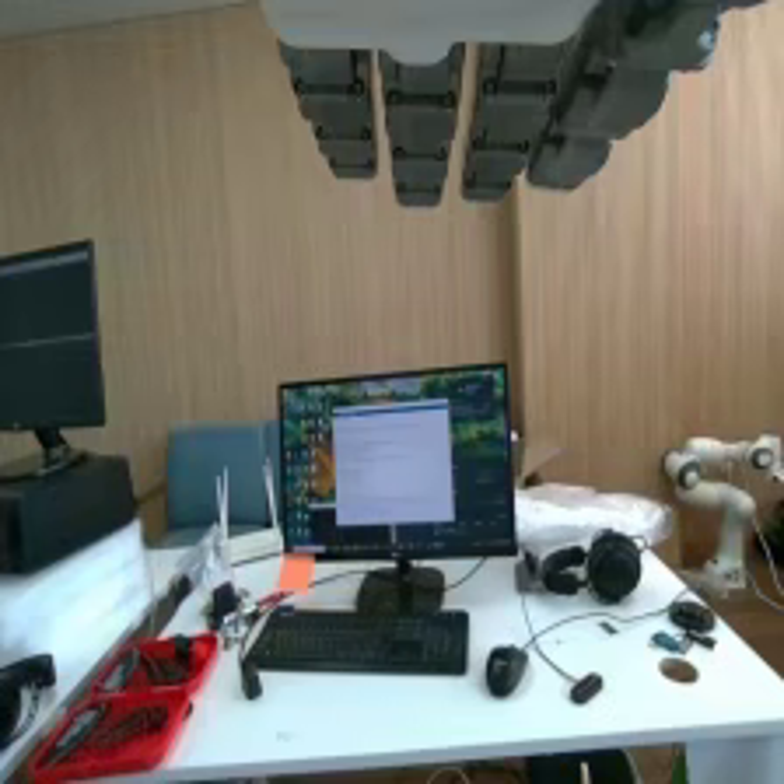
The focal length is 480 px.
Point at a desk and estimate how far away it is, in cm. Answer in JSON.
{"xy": [551, 719], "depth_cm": 76.5}
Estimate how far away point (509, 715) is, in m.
0.780
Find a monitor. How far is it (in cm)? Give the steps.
Position in the image: (397, 463)
Endpoints: (280, 482), (514, 465)
Span in pixels = sqrt((514 - 280)^2 + (482 - 465)^2) = 235 px
Actual span ≈ 54.9 cm
Distance = focal length * actual span / span in pixels = 480 * 54.9 / 235 = 112.1 cm
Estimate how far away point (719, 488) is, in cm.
242.3
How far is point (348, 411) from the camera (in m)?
1.127
